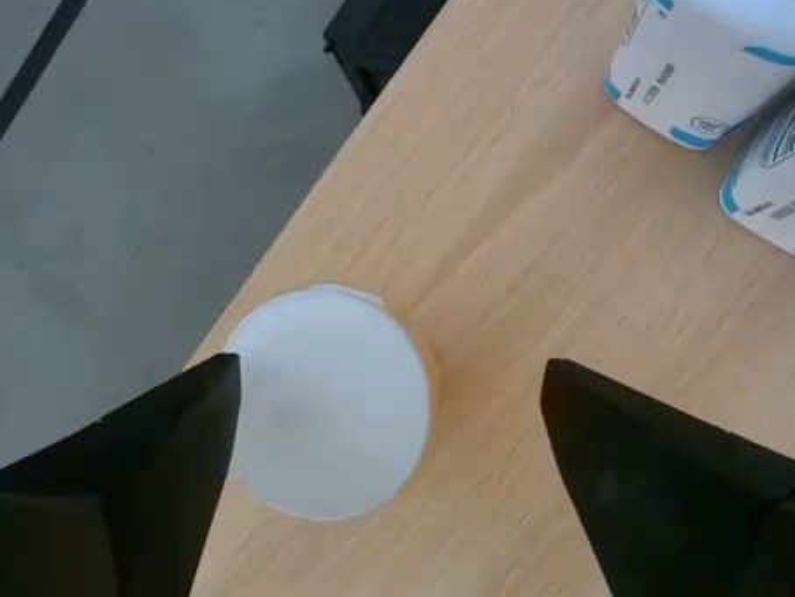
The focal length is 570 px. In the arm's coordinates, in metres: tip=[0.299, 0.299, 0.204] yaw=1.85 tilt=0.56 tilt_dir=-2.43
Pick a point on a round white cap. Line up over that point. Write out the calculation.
Round white cap: pixel (323, 401)
Spot straight below the gripper: (394, 385)
Gap right in the image ≈ -0.013 m
Gap up in the image ≈ -0.002 m
Image right, in the arm's axes = (cos(yaw), sin(yaw)) = (cos(1.85), sin(1.85)) = (-0.276, 0.961)
Image up, in the arm's axes = (-sin(yaw), cos(yaw)) = (-0.961, -0.276)
Move = gap right × image right + gap up × image up = -0.013 × (-0.276, 0.961) + (-0.002) × (-0.961, -0.276) = (0.006, -0.012) m
Goal = tip + move = (0.299, 0.299) + (0.006, -0.012) = (0.305, 0.287) m
Distance to move = √(0.006² + (-0.012)²) = 0.013 m
Lined up before moving (within 0.02 m)? 0.013 < 0.02, so yes
